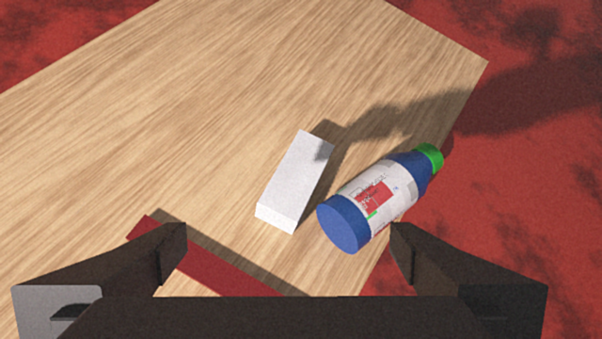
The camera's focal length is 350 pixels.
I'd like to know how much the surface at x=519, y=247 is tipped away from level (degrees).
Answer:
0
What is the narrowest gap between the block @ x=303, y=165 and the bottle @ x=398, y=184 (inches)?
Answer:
0.3
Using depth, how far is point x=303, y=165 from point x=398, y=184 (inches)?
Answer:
3.1
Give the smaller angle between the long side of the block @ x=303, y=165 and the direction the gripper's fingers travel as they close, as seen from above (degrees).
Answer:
65
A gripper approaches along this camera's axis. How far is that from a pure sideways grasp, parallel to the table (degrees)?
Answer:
60
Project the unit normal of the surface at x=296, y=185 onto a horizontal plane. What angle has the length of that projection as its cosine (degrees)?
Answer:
90
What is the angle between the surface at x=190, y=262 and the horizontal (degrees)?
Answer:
0
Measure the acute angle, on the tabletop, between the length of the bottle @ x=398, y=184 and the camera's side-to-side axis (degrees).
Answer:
39
